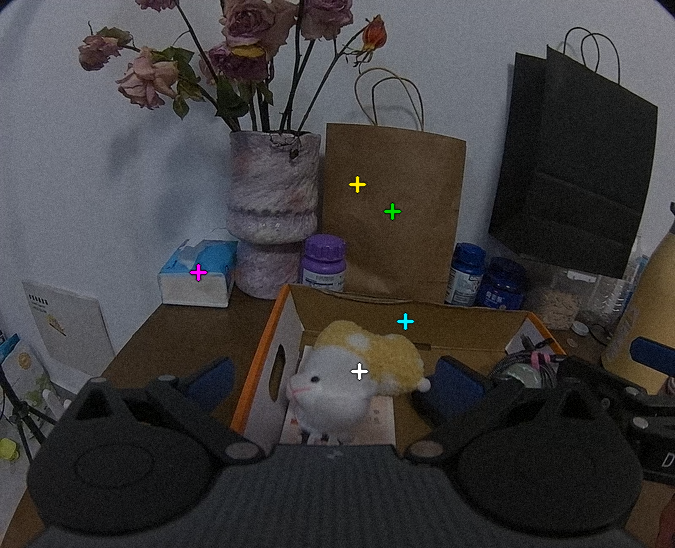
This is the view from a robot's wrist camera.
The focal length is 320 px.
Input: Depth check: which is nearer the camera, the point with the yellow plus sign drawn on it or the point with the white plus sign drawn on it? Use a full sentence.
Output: Between the point with the yellow plus sign drawn on it and the point with the white plus sign drawn on it, the lens is nearest to the point with the white plus sign drawn on it.
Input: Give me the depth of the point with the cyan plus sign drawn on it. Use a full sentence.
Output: The distance from the camera to the point with the cyan plus sign drawn on it is 37.8cm.
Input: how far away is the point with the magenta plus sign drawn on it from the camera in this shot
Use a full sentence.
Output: The point with the magenta plus sign drawn on it sits 39.5cm from the camera.
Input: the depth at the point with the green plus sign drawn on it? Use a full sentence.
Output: Looking through the camera, the point with the green plus sign drawn on it is about 42.3cm away.
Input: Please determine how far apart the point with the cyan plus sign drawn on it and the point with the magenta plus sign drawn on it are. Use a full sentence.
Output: The Euclidean distance from the point with the cyan plus sign drawn on it to the point with the magenta plus sign drawn on it measures 27.6cm.
